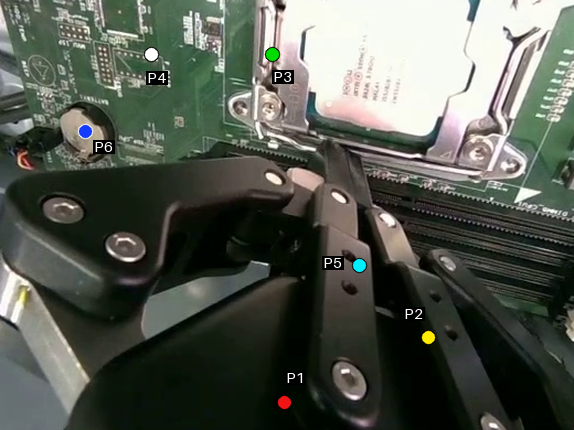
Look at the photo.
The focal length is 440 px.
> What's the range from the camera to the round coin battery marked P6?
Roughly 7.0 inches
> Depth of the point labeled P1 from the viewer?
Roughly 2.6 inches
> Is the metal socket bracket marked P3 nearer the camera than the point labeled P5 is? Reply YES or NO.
NO
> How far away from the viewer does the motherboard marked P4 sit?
Roughly 6.1 inches
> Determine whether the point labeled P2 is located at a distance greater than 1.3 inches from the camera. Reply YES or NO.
YES
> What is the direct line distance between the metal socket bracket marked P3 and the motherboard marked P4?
Roughly 1.9 inches
